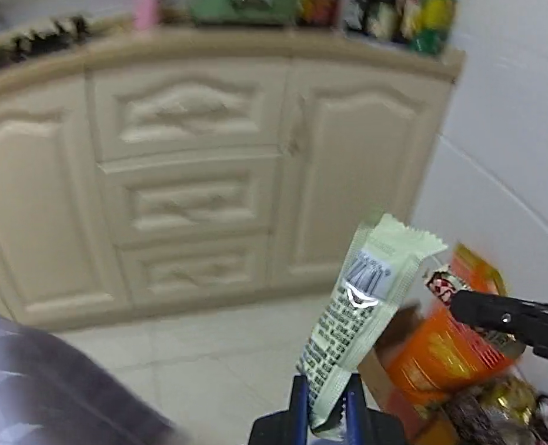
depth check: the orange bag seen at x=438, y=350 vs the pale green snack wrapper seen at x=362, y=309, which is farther the orange bag
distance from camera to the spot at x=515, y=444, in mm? 464 mm
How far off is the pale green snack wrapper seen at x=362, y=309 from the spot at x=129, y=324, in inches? 42 in
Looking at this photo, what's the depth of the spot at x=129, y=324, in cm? 102 cm
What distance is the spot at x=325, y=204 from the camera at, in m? 0.93 m
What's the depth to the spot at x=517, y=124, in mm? 613 mm
